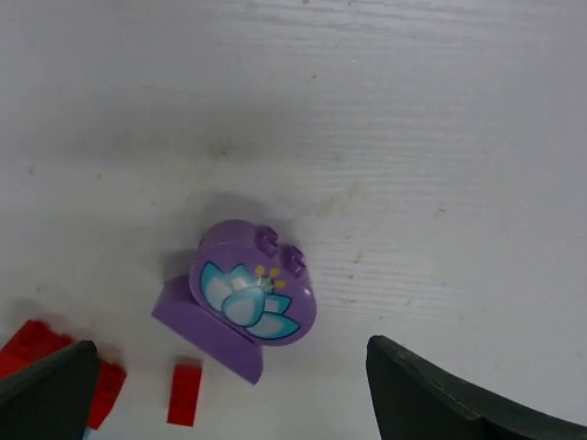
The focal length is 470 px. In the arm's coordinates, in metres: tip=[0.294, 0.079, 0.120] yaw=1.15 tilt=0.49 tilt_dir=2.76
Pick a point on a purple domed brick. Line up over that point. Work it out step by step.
Purple domed brick: pixel (251, 296)
Spot straight below the gripper: (239, 275)
Gap right in the picture ≈ 0.006 m
Gap up in the picture ≈ -0.011 m
Picture right, in the arm's axes = (cos(yaw), sin(yaw)) = (cos(1.15), sin(1.15)) = (0.408, 0.913)
Picture up, in the arm's axes = (-sin(yaw), cos(yaw)) = (-0.913, 0.408)
Move = gap right * picture right + gap up * picture up = 0.006 * (0.408, 0.913) + (-0.011) * (-0.913, 0.408) = (0.012, 0.001) m
Target = tip + move = (0.294, 0.079) + (0.012, 0.001) = (0.306, 0.080) m
Distance to move = sqrt(0.012^2 + 0.001^2) = 0.012 m
Lined up before the move (within 0.02 m)? 0.012 < 0.02, so yes
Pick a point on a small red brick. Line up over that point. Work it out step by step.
Small red brick: pixel (184, 392)
Spot straight below the gripper: (239, 275)
Gap right in the picture ≈ -0.032 m
Gap up in the picture ≈ -0.079 m
Picture right, in the arm's axes = (cos(yaw), sin(yaw)) = (cos(1.15), sin(1.15)) = (0.408, 0.913)
Picture up, in the arm's axes = (-sin(yaw), cos(yaw)) = (-0.913, 0.408)
Move = gap right * picture right + gap up * picture up = -0.032 * (0.408, 0.913) + (-0.079) * (-0.913, 0.408) = (0.059, -0.061) m
Target = tip + move = (0.294, 0.079) + (0.059, -0.061) = (0.353, 0.018) m
Distance to move = sqrt(0.059^2 + (-0.061)^2) = 0.085 m
Lined up before the move (within 0.02 m)? 0.085 >= 0.02, so no
